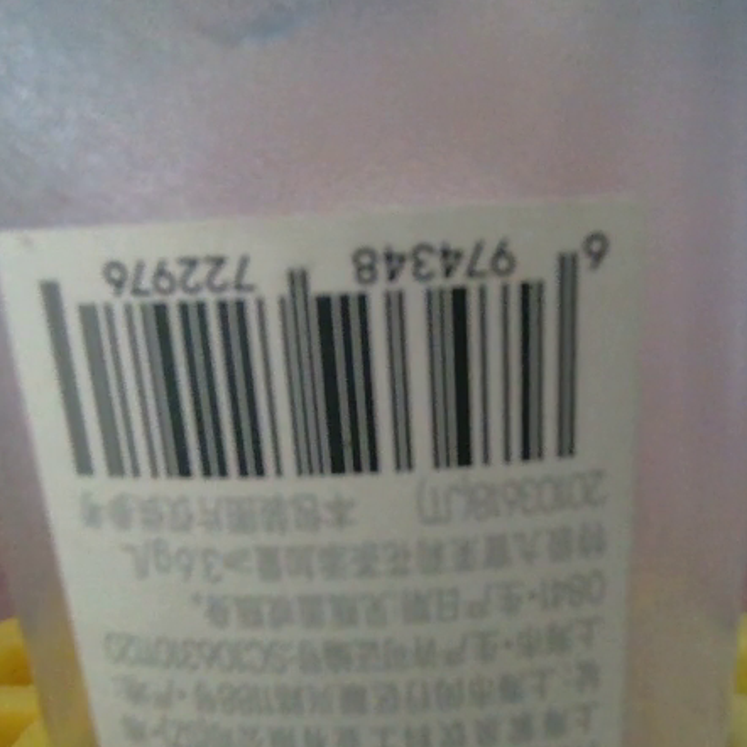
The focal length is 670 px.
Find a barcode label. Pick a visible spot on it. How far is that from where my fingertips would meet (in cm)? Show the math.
Where the fingertips would meet: at (405, 602), depth ~ 9.4 cm
Barcode label: at (174, 382), depth ~ 4.9 cm
Ahead = object depth - fingertip depth = 4.9 - 9.4 = -4.5 cm
Right of the fingertips ~ -1.8 cm
Down from the fingertips ~ -3.2 cm
Total distance = sqrt(ahead**2 + right**2 + down**2) = sqrt((-4.5)**2 + (-1.8)**2 + (-3.2)**2) = 5.8 cm
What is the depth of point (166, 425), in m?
0.050
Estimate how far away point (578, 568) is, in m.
0.053
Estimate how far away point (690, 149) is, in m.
0.050
